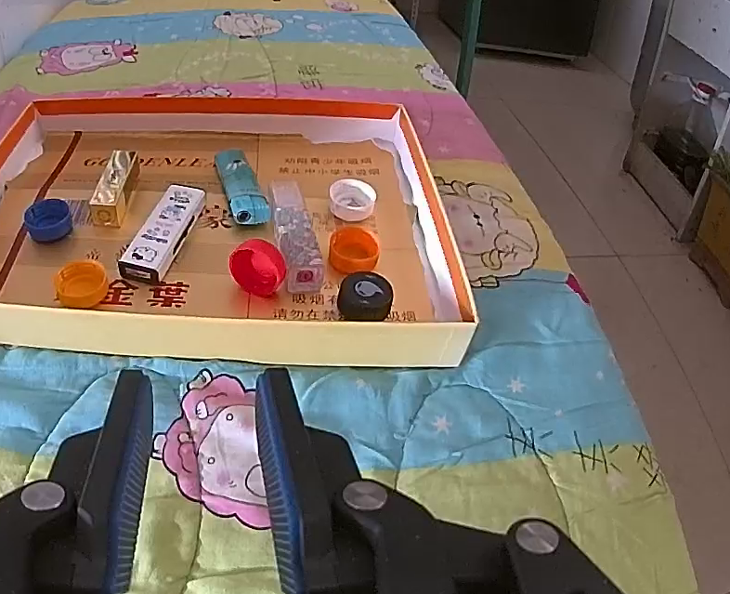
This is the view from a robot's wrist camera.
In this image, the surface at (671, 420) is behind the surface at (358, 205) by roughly 0.58 metres.
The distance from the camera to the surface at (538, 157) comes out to 1.57 metres.
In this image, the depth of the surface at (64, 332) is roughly 0.25 metres.
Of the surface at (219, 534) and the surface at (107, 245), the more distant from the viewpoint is the surface at (107, 245).
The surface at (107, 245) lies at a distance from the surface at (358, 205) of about 0.17 metres.
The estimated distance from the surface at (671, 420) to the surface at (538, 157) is 0.87 metres.
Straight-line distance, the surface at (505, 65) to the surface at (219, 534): 2.18 metres.
